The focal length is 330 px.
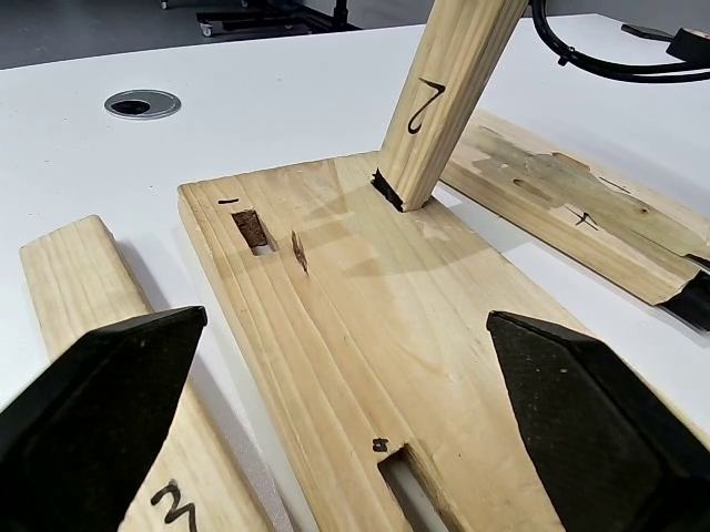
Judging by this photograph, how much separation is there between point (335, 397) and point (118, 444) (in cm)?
7.1

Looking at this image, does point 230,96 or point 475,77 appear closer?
point 475,77

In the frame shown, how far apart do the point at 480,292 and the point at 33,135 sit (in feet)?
1.056

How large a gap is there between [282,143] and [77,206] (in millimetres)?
149

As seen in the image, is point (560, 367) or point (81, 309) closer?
point (560, 367)

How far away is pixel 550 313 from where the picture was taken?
165mm

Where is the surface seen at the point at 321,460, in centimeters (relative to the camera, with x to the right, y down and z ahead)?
(-1.1, 5.5, 10.9)

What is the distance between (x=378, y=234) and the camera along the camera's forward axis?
0.184 metres

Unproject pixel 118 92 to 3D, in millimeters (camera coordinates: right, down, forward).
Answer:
(-207, -174, 294)

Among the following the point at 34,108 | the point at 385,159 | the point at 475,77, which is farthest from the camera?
the point at 34,108

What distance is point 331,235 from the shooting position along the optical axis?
0.583 ft

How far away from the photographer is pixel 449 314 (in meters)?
0.155

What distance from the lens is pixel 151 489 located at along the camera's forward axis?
9.9 cm

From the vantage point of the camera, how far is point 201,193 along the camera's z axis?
0.183 meters

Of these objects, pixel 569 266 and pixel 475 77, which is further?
pixel 569 266

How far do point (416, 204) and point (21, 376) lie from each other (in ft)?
0.667

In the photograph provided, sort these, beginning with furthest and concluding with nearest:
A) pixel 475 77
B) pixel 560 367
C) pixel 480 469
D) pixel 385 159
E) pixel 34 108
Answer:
pixel 34 108
pixel 385 159
pixel 475 77
pixel 480 469
pixel 560 367

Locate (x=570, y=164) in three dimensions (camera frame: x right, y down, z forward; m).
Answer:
(0.171, -0.100, 0.267)

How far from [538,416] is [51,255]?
0.195 metres

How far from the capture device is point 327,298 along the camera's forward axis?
151 millimetres

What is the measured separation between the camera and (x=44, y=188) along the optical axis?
205mm

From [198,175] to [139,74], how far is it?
0.182 meters

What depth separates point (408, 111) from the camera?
18.6cm
